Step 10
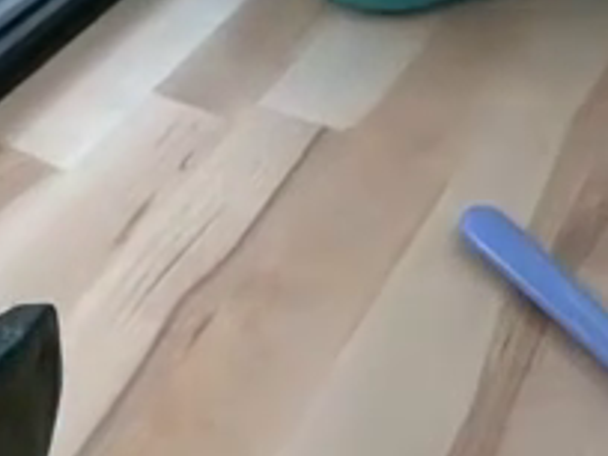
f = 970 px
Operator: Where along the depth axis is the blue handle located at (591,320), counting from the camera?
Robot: About 30.7 centimeters.
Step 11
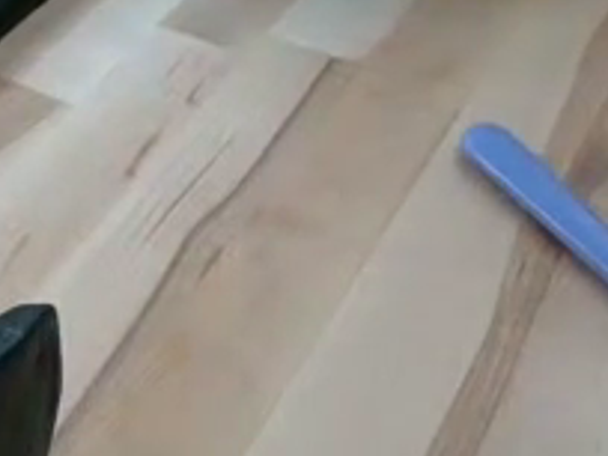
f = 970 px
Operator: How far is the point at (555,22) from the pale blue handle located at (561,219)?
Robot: About 11.0 centimeters.
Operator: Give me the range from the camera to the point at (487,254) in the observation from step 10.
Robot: About 32.9 centimeters.
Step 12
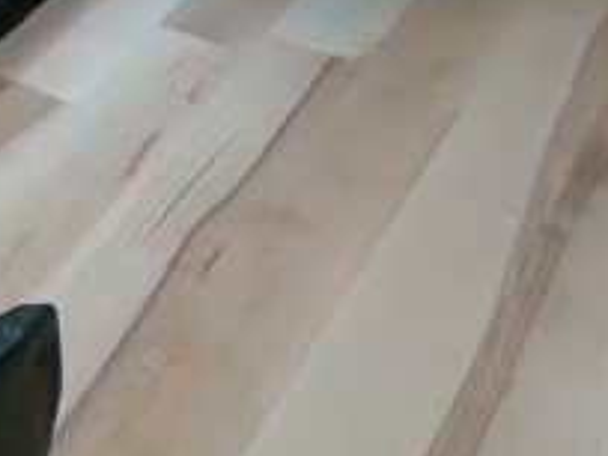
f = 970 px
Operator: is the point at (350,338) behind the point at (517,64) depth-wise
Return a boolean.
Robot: False
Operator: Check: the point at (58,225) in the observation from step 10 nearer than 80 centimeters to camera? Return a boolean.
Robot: True
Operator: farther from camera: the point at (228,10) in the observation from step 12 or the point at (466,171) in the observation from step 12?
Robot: The point at (228,10) in the observation from step 12.
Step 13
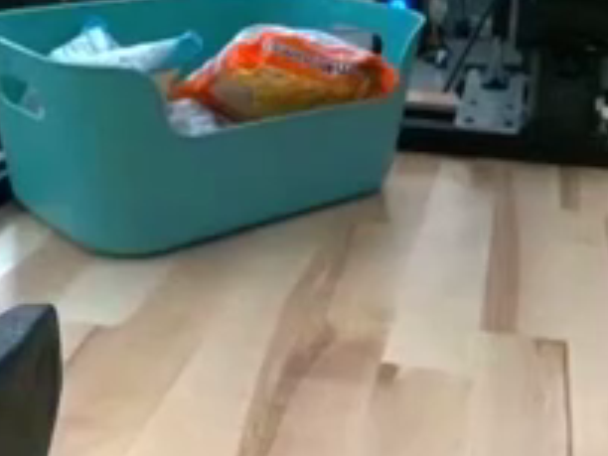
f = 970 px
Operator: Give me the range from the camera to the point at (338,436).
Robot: About 41.2 centimeters.
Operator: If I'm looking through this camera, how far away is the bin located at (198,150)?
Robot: About 54.5 centimeters.
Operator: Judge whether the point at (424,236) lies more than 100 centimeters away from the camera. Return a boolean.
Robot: False
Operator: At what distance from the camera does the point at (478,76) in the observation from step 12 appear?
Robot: About 36.5 centimeters.
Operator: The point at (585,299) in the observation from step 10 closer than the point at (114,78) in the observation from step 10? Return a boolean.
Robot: True
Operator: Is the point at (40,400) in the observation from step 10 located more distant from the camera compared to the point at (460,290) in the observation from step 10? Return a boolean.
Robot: False
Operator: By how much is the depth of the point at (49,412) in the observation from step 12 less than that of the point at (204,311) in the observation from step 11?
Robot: 19.6 centimeters.
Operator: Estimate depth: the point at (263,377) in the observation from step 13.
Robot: About 45.3 centimeters.
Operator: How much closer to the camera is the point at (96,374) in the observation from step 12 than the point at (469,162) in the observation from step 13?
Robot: 45.2 centimeters.
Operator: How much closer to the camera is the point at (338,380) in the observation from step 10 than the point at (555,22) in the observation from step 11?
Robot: 7.9 centimeters.
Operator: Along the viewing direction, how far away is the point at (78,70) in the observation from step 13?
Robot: About 50.4 centimeters.
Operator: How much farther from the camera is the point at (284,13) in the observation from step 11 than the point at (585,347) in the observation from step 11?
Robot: About 10.7 centimeters.
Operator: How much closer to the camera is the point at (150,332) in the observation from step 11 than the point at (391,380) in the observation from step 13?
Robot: 15.5 centimeters.
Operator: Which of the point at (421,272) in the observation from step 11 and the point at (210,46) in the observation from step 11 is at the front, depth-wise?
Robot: The point at (421,272) in the observation from step 11.
